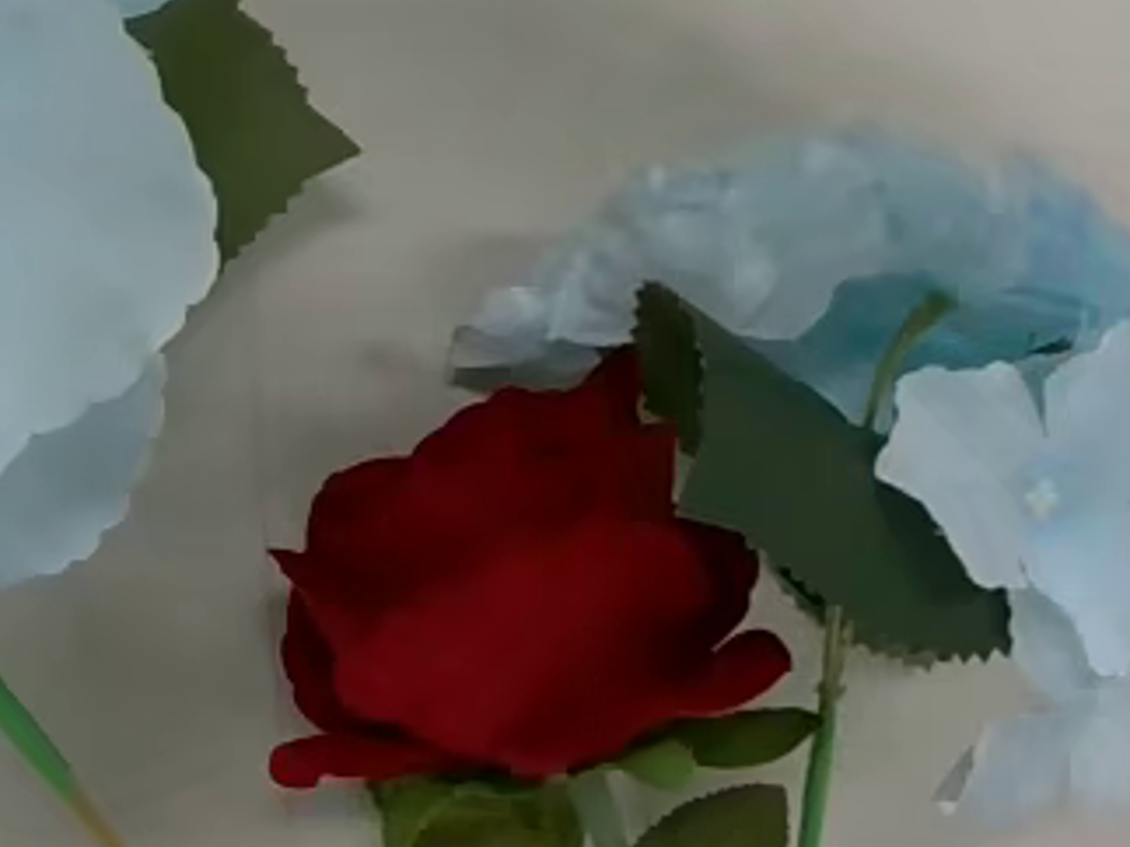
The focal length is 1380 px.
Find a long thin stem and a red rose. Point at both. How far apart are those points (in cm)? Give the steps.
Long thin stem: pixel (22, 736), depth ≈ 22.9 cm
Red rose: pixel (519, 579), depth ≈ 20.7 cm
Offset in the image plane ≈ 8.8 cm
Depth offset = 22.9 - 20.7 = 2.2 cm
Total distance = sqrt(offset in the image plane^2 + depth offset^2) = sqrt(8.8^2 + 2.2^2) = 9.1 cm
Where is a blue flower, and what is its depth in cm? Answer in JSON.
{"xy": [1086, 495], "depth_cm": 22.5}
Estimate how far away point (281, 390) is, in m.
0.27
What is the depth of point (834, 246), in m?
0.24
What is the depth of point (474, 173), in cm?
28.7
